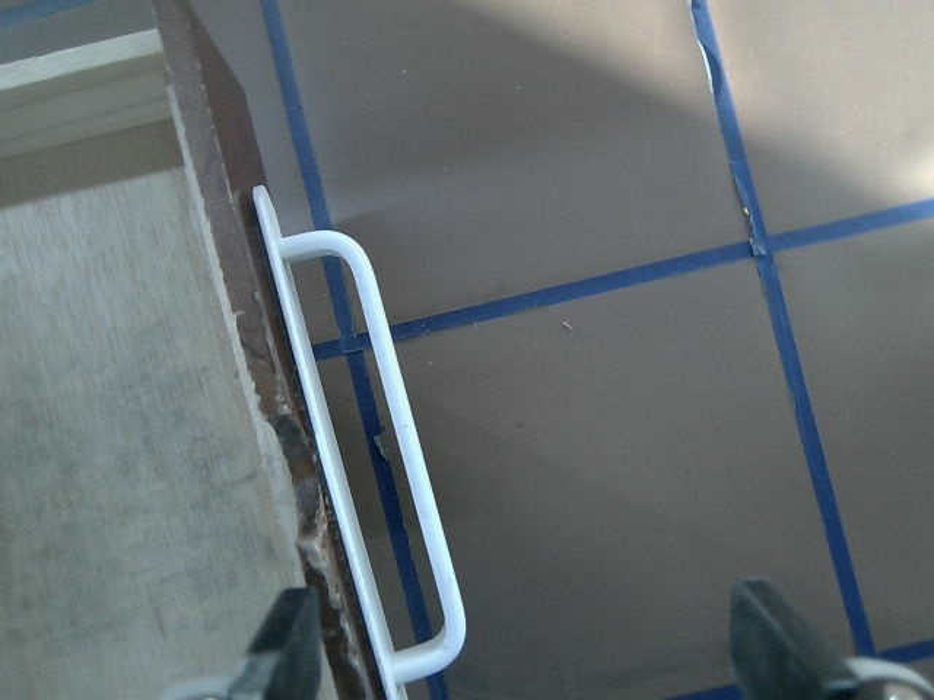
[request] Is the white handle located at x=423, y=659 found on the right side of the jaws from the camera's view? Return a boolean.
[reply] false
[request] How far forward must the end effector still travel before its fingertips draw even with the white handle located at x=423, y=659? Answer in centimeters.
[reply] About 7.6 centimeters along the axis.
